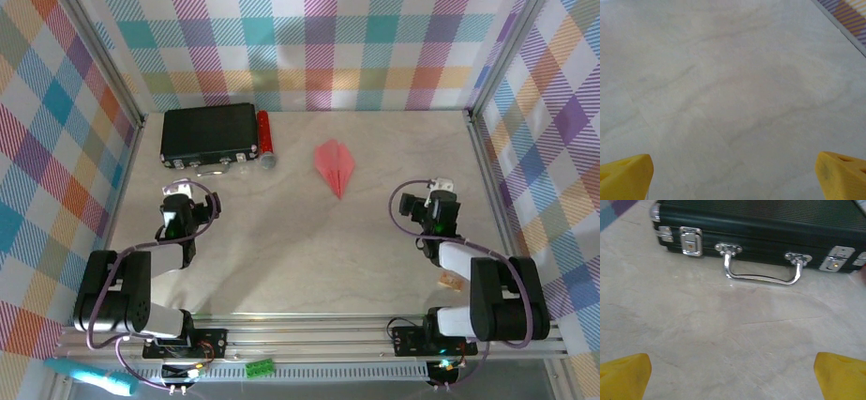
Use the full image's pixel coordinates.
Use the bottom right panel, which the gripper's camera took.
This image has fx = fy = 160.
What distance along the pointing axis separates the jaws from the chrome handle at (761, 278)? Approx. 14.2 cm.
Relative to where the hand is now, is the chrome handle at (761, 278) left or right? Right.
